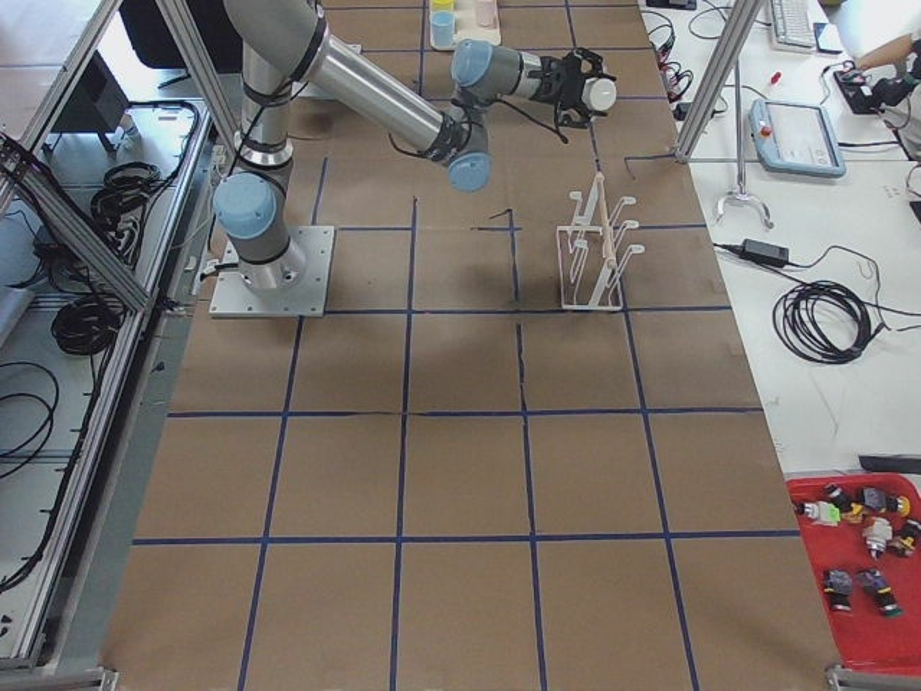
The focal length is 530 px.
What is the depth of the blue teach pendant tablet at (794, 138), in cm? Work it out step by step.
Edge pixels: (753, 134), (836, 142)
True size ~ 23.2 cm
Apparent size = sqrt((836 - 753)**2 + (142 - 134)**2) = 83 px
Depth = focal length * true size / apparent size = 530 * 23.2 / 83 = 148.1 cm
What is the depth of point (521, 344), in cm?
114.1
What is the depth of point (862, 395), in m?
1.143
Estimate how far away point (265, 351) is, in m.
1.133
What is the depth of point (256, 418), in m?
1.058
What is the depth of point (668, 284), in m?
1.212
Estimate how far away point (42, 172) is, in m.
1.486
